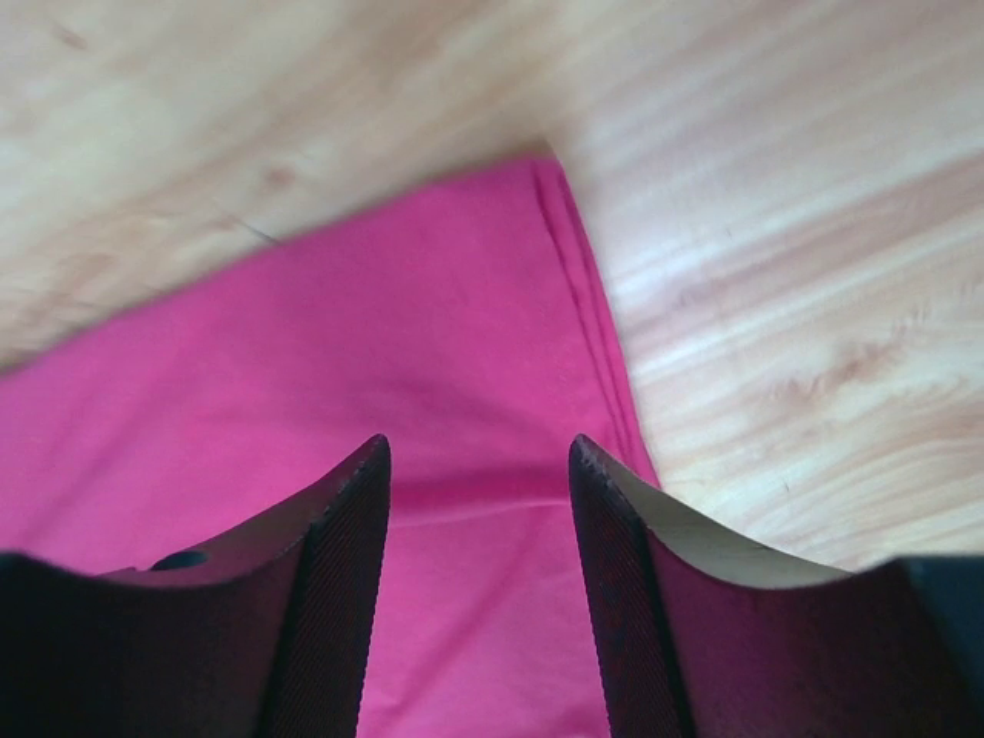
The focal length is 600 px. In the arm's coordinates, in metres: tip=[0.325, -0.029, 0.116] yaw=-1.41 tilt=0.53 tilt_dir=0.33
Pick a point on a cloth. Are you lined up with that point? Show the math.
Cloth: pixel (438, 322)
Where the gripper would land: (505, 341)
Gap right in the image ≈ -0.026 m
Gap up in the image ≈ 0.006 m
Image right, in the arm's axes = (cos(yaw), sin(yaw)) = (cos(-1.41), sin(-1.41)) = (0.160, -0.987)
Image up, in the arm's axes = (-sin(yaw), cos(yaw)) = (0.987, 0.160)
Move = gap right × image right + gap up × image up = -0.026 × (0.160, -0.987) + 0.006 × (0.987, 0.160) = (0.002, 0.027) m
New position = tip + move = (0.325, -0.029) + (0.002, 0.027) = (0.327, -0.002) m
Distance to move = √(0.002² + 0.027²) = 0.027 m
Lined up (within 0.02 m)? 0.027 ≥ 0.02, so no
